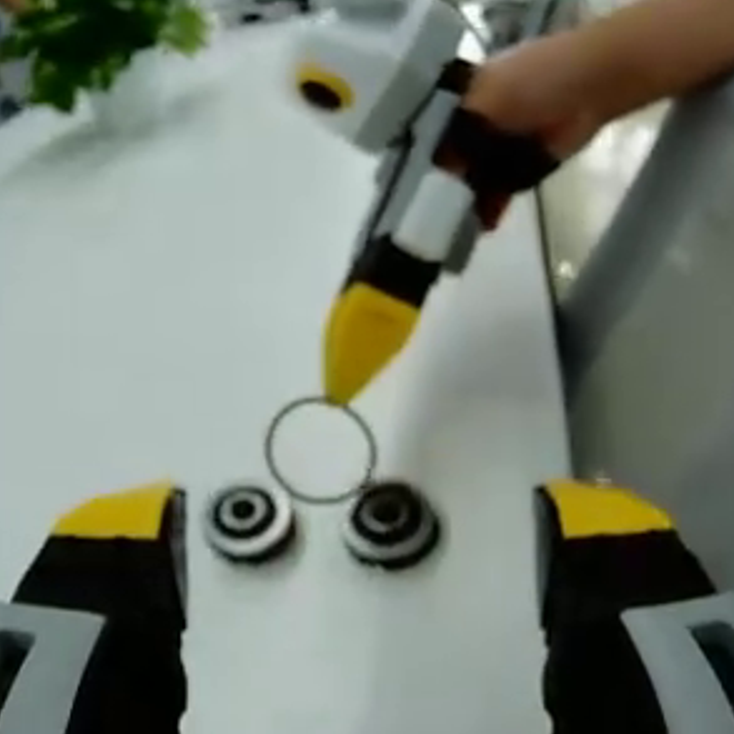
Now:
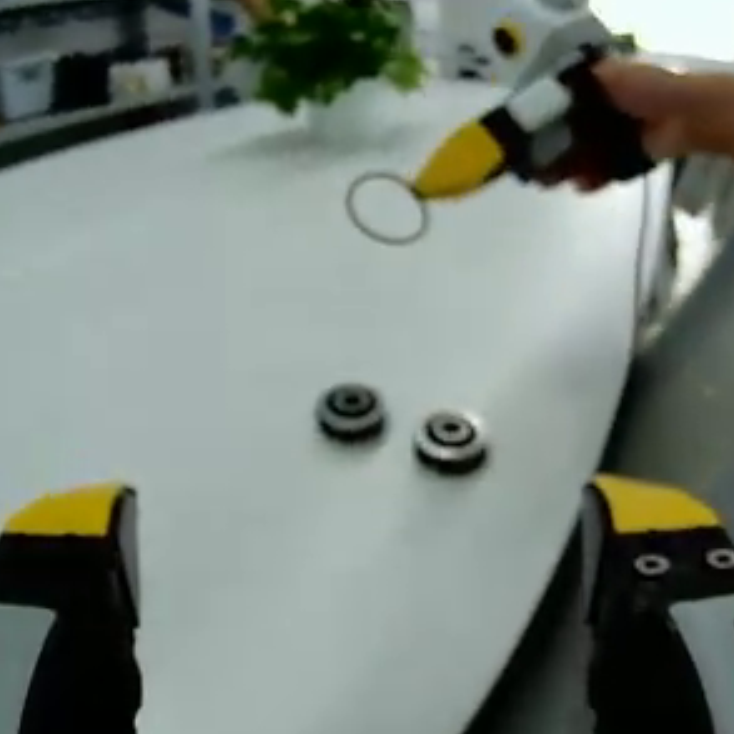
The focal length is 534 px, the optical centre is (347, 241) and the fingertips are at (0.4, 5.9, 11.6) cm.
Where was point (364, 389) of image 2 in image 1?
[253, 490]
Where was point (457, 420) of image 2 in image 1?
[390, 500]
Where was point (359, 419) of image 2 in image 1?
[262, 535]
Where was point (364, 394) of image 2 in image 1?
[256, 497]
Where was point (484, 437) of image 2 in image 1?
[430, 510]
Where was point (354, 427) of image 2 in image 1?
[259, 546]
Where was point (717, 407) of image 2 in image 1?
[674, 376]
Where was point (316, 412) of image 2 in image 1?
[206, 535]
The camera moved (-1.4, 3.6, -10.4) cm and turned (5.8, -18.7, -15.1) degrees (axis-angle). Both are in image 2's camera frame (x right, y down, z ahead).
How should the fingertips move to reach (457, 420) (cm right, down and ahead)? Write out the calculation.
In image 1: (390, 500)
Lens distortion: significant, but it mostly cancels in the depth
With the camera's turn undone = (390, 500) rotated by (-5.8, 18.7, 15.1) degrees = (494, 617)
Disparity in y = 617 - 420 = 197 px
Pixels from centre = 617 - 241 = 376 px
Depth = (focal length * move down - pixels from centre * move ahead) / disparity = (534 * 3.6 - 376 * (-10.4)) / 197 = (1922.4 - (-3910.4)) / 197 = 5832.8 / 197 = 29.6 cm
Right of the camera ≈ 6.5 cm
Down from the camera ≈ 10.5 cm
Offset = (right, down, depth) - fingertips = (6.5, 10.5, 29.6) - (0.4, 5.9, 11.6) = (6.1, 4.6, 18.0) cm
Between the fingers? no
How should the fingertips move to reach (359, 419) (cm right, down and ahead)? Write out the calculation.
In image 1: (262, 535)
Lens distortion: too large to triangulate
Depth by eye ≈ 30.0 cm
Right of the camera ≈ 0.7 cm
Down from the camera ≈ 10.4 cm
Offset = (right, down, depth) - fingertips = (0.7, 10.4, 30.0) - (0.4, 5.9, 11.6) = (0.3, 4.5, 18.4) cm
Between the fingers? no
